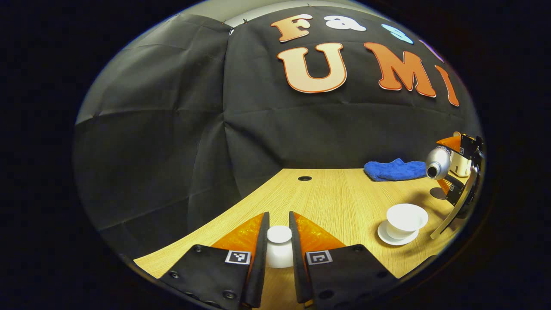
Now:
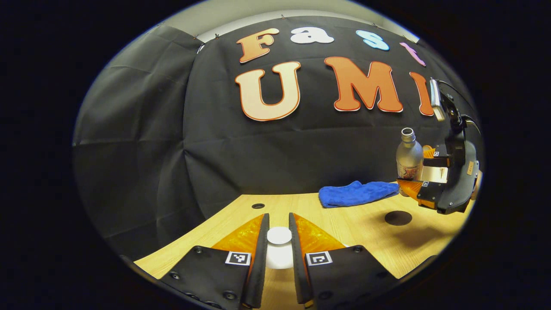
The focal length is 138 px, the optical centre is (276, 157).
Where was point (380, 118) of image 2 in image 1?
[419, 100]
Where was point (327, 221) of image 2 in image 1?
[380, 193]
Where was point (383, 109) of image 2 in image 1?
[421, 92]
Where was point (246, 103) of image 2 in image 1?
[291, 76]
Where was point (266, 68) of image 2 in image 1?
[309, 47]
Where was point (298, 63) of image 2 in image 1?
[340, 44]
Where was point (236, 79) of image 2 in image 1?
[279, 55]
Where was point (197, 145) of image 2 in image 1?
[239, 117]
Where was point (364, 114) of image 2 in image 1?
[405, 95]
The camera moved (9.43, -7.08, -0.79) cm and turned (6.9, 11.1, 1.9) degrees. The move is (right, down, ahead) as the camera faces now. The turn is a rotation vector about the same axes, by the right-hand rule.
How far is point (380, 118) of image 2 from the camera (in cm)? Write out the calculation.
Match in image 1: (419, 100)
Lens distortion: too large to triangulate
Estimated depth ≈ 46.7 cm
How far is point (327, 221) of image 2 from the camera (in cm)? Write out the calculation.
Match in image 1: (380, 193)
Lens distortion: too large to triangulate
Estimated depth ≈ 36.2 cm
